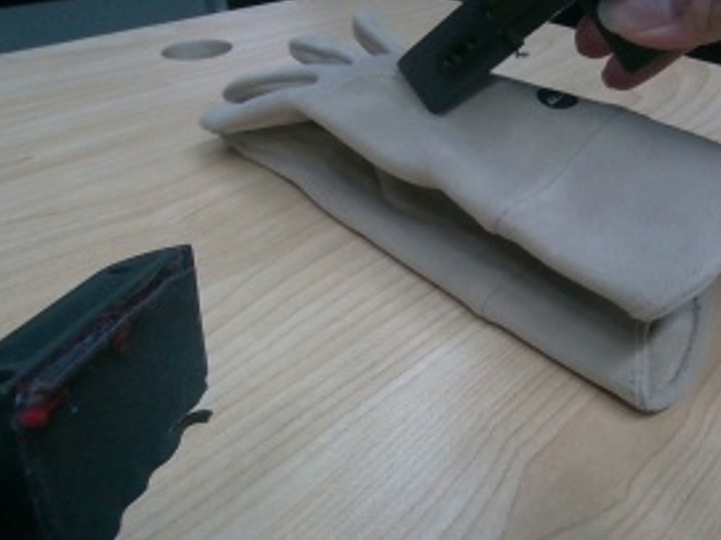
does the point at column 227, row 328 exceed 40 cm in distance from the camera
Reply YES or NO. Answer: NO.
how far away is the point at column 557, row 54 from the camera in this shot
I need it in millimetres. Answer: It's 402 mm away.
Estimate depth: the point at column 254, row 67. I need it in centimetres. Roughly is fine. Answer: 40 cm or so.
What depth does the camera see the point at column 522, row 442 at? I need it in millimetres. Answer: The depth is 150 mm.
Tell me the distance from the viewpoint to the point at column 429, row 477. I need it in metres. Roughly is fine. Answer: About 0.14 m from the camera.
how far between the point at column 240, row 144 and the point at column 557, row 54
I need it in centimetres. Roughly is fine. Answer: Around 25 cm.
